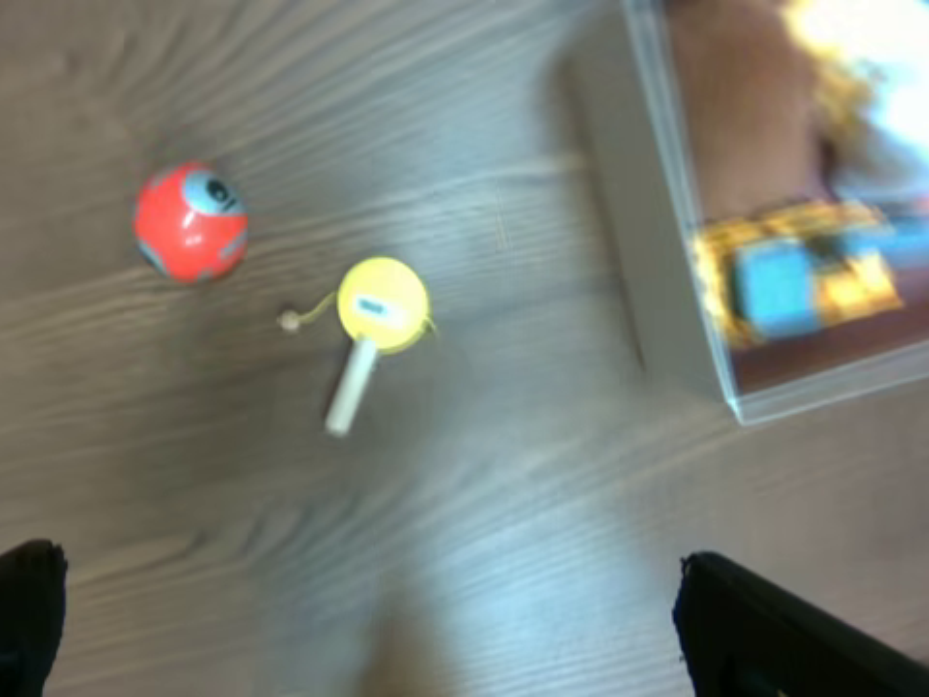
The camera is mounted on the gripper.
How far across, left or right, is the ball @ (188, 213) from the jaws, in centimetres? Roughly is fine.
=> 9 left
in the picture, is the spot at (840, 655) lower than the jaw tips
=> yes
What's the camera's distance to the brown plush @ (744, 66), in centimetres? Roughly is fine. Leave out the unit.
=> 26
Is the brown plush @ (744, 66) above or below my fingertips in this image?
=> above
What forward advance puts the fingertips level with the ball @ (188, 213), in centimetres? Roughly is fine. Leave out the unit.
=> 23
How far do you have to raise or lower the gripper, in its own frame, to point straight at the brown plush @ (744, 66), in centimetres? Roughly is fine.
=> 6 up
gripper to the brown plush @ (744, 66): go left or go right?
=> right
